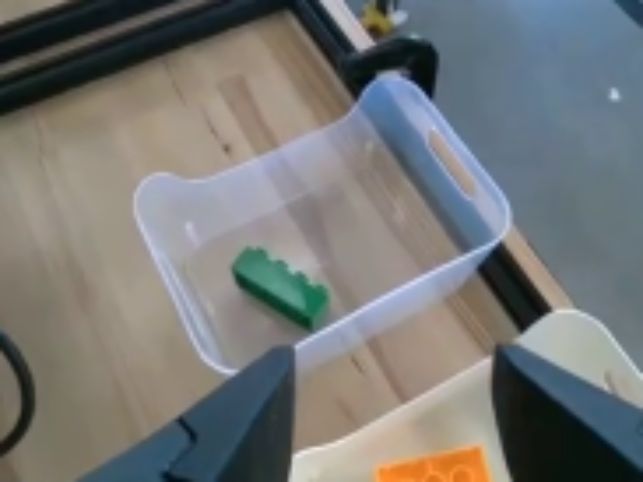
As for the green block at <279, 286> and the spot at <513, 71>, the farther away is the spot at <513, 71>.
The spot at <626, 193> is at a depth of 141.3 centimeters.
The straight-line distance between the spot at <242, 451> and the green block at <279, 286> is 29.4 centimeters.
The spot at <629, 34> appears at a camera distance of 166.0 centimeters.
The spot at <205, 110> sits 47.5 centimeters from the camera.
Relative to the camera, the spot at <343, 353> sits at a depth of 37.7 centimeters.
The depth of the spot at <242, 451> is 6.9 centimeters.
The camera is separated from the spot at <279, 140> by 45.9 centimeters.
